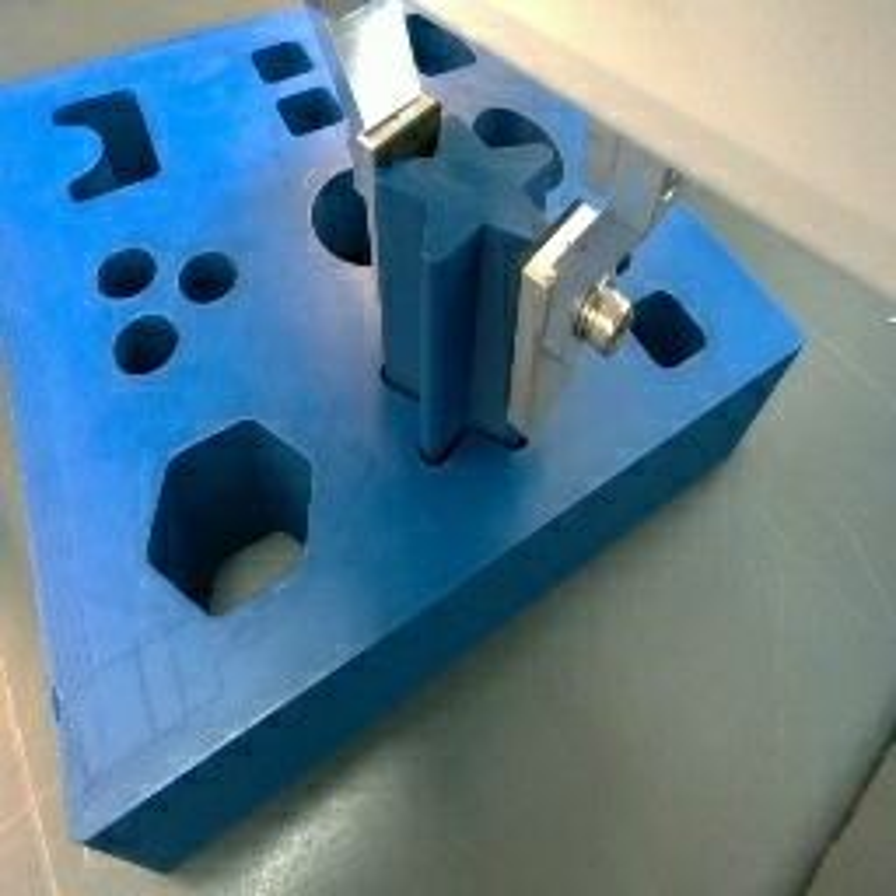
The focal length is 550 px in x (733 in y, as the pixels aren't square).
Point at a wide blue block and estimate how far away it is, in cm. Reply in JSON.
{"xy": [194, 379], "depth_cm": 16.2}
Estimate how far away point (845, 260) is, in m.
0.067
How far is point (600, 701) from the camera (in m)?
0.179
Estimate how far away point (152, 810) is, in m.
0.119
